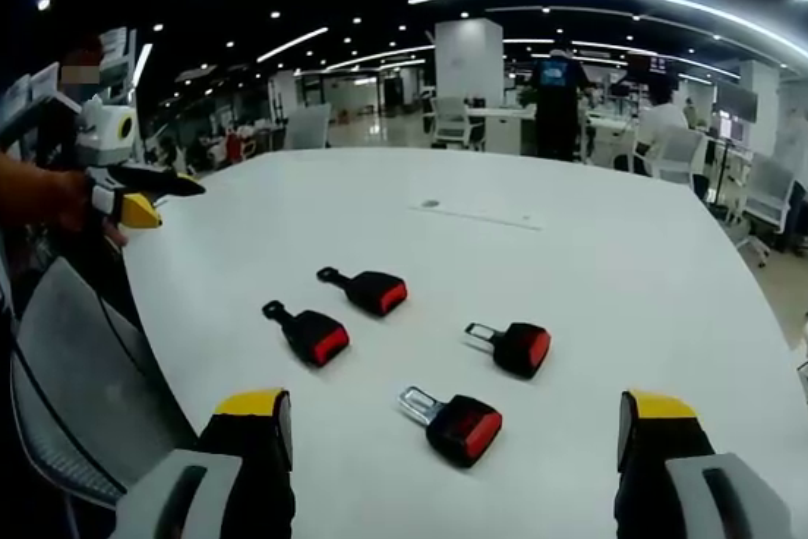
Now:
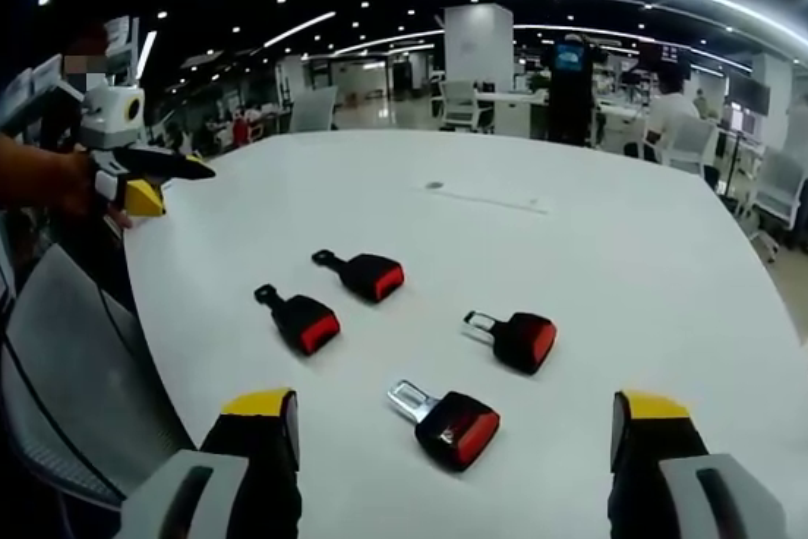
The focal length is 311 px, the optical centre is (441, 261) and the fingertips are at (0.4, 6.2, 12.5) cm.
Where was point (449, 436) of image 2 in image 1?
[457, 435]
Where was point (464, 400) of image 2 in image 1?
[470, 402]
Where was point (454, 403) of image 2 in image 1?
[460, 405]
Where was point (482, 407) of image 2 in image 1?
[486, 408]
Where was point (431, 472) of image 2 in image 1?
[440, 469]
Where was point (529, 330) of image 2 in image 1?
[525, 338]
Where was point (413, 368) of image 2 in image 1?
[420, 375]
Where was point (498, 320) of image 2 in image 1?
[496, 330]
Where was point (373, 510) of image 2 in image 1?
[388, 506]
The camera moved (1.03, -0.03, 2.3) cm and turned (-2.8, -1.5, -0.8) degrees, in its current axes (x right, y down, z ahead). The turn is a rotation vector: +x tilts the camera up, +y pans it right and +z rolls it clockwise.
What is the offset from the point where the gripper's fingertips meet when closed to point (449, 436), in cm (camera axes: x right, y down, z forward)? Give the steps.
Match in image 1: (457, 435)
Lens distortion: large, but it mostly cancels out here
Without the rotation = (457, 435) rotated by (2.8, 1.5, 0.8) degrees = (462, 416)
Disparity in y = 416 - 436 = -20 px
Pixels from centre = 416 - 261 = 155 px
Depth = (focal length * move down - pixels from centre * move ahead) / disparity = (311 * (-0.03) - 155 * 2.3) / (-20) = (-9.33 - 356.5) / (-20) = -365.83 / (-20) = 18.3 cm
Right of the camera ~ 0.5 cm
Down from the camera ~ 11.7 cm
From the fingertips = (right, down, depth) - fingertips = (0.5, 11.7, 18.3) - (0.4, 6.2, 12.5) = (0.1, 5.5, 5.8) cm
Between the fingers? no
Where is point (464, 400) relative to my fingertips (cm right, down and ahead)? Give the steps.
Match in image 1: (470, 402)
Lens distortion: too large to triangulate
Depth ~ 21.5 cm
Right of the camera ~ 1.7 cm
Down from the camera ~ 10.4 cm
From the fingertips = (right, down, depth) - fingertips = (1.7, 10.4, 21.5) - (0.4, 6.2, 12.5) = (1.3, 4.2, 9.0) cm
Between the fingers? no
